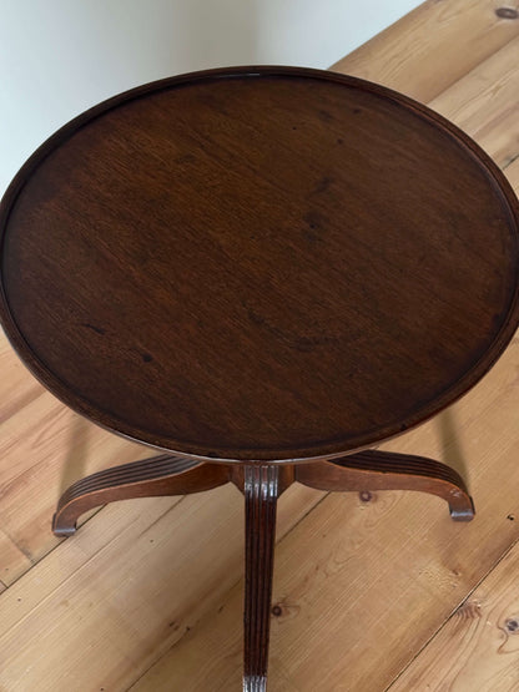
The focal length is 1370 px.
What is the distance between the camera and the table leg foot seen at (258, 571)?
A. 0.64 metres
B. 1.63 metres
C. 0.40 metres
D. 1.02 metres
B
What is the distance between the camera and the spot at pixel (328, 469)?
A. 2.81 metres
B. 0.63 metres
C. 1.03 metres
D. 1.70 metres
D
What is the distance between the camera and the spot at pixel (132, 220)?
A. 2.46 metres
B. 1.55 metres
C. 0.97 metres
B
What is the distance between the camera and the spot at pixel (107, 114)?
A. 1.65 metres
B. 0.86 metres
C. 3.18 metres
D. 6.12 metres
A
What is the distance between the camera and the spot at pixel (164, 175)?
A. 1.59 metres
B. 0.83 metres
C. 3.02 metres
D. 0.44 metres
A
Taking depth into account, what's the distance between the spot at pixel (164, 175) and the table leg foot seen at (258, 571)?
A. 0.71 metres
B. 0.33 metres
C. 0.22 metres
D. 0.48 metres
D
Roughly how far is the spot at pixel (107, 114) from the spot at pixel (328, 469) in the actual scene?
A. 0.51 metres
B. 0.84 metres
A
